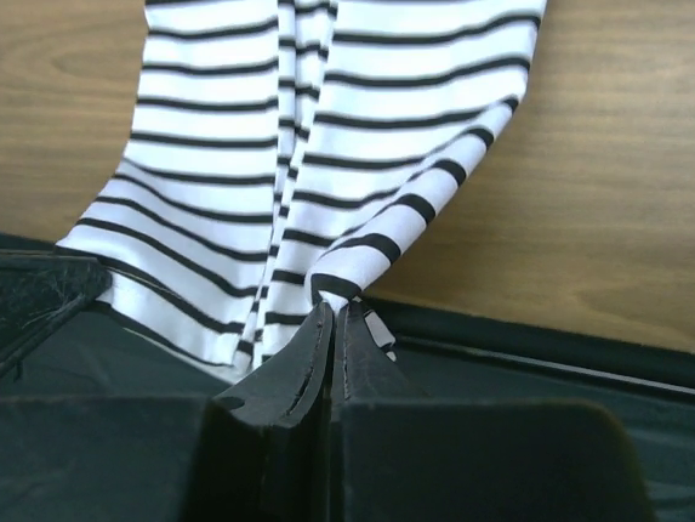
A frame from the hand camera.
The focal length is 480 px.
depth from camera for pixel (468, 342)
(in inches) Somewhere near 8.9 inches.
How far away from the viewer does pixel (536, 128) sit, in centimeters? 20.0 centimeters.
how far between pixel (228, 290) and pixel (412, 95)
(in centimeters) Roughly 12.5 centimeters.
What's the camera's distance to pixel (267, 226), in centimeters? That's 24.1 centimeters.
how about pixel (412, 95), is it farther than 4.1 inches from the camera yep
